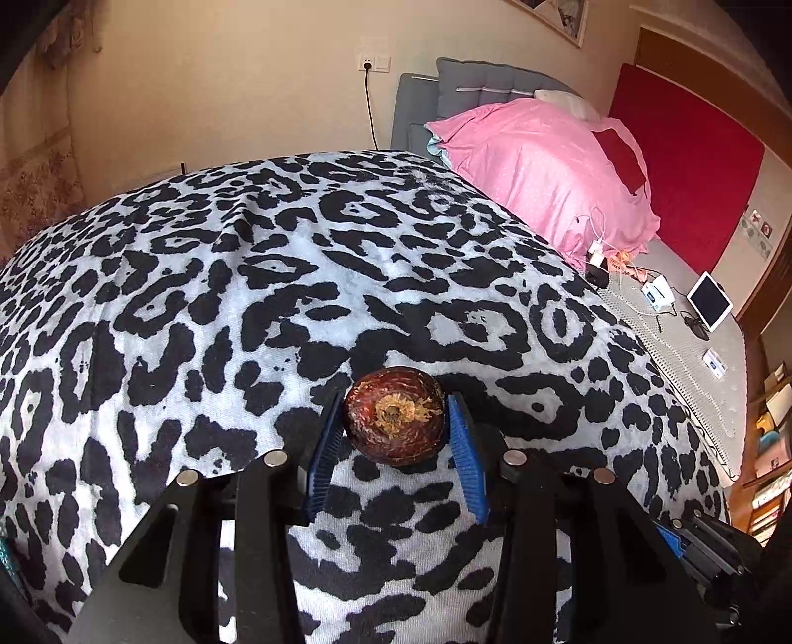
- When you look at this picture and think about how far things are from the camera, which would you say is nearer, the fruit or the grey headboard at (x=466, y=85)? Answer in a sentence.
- Comparing how far the fruit and the grey headboard at (x=466, y=85) are from the camera, the nearer is the fruit.
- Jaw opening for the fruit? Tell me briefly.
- Measured across, the fruit comes to 37 mm.
